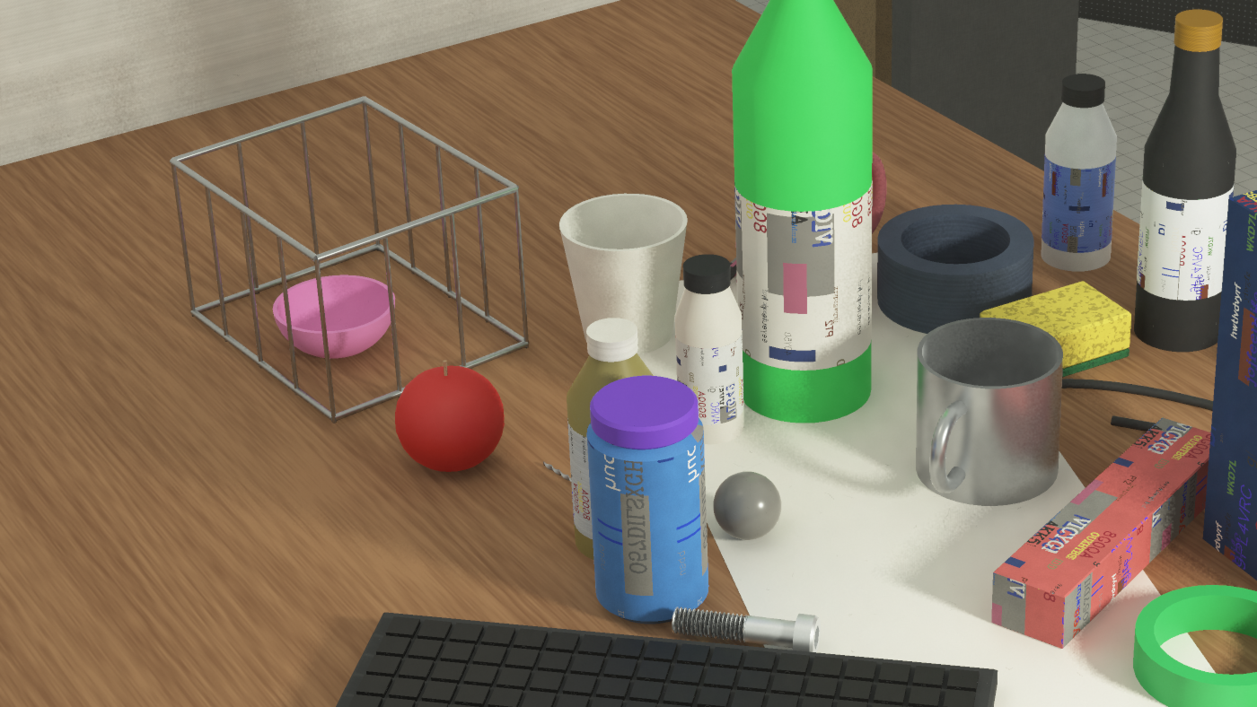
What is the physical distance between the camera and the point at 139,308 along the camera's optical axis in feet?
6.408

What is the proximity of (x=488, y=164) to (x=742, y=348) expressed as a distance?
1.514 feet

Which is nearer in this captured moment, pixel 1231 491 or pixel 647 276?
pixel 1231 491

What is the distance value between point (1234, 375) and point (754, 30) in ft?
1.203

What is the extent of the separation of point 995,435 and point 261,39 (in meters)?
0.858

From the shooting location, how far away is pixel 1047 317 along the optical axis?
181.5cm

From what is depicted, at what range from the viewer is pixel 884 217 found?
203.1 cm

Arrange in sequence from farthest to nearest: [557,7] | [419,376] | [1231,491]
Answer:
[557,7]
[419,376]
[1231,491]

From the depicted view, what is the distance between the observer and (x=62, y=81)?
7.129ft

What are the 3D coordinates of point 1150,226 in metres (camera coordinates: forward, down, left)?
(1.806, -0.085, -0.348)

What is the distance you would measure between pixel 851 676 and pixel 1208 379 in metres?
0.430

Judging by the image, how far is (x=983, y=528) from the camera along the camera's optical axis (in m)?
1.657

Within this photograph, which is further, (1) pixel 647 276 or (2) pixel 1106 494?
(1) pixel 647 276

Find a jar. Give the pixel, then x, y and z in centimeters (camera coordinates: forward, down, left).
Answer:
(647, 498), at (153.4, 8.2, -1.1)

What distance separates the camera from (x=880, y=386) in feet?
5.947

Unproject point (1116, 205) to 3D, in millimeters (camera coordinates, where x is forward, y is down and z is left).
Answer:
(3694, -202, -666)

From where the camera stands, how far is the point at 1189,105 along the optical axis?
5.782 feet

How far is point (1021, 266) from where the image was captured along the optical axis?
1.863 m
